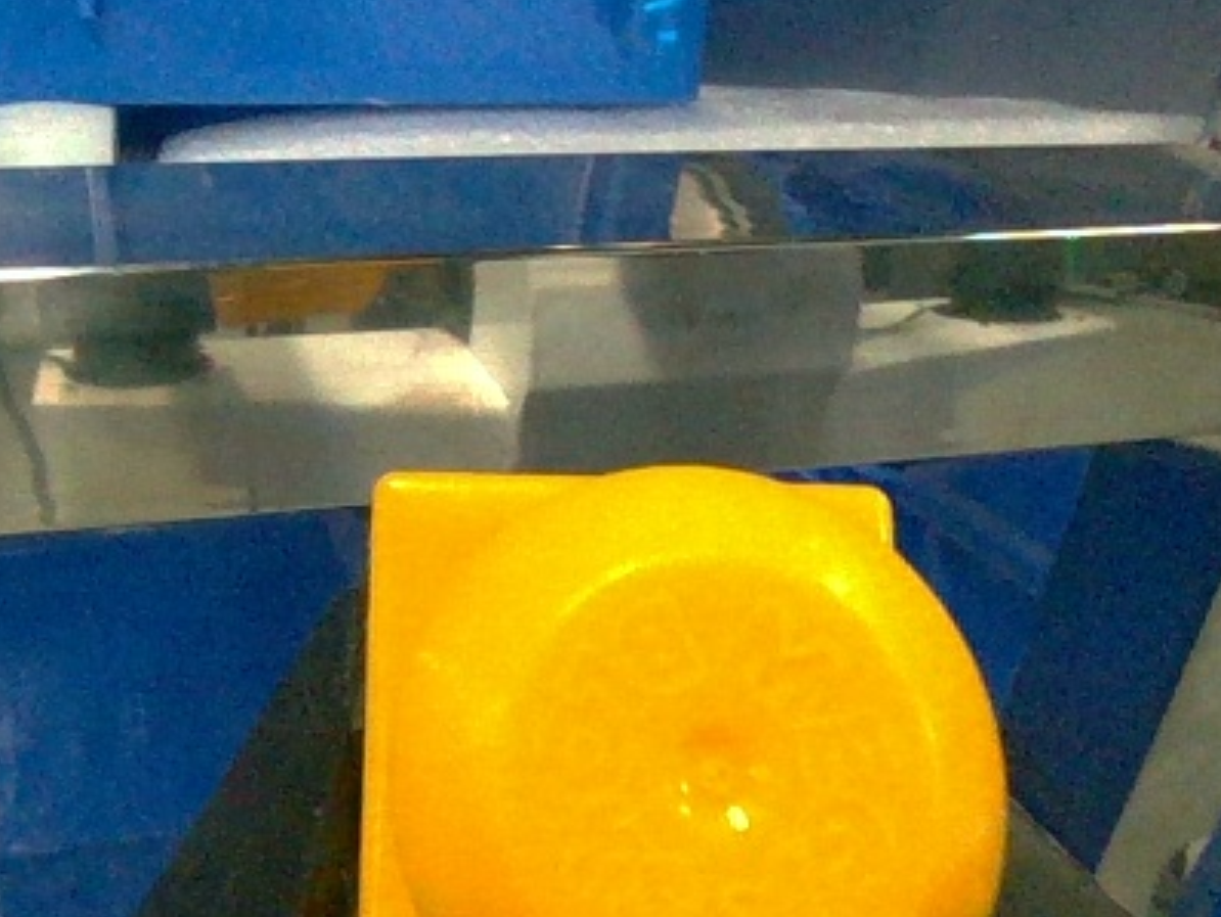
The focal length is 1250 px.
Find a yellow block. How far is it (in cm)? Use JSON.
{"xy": [670, 780], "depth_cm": 6.0}
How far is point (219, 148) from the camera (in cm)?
21.6
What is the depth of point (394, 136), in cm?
22.3
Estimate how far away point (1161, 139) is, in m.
0.234
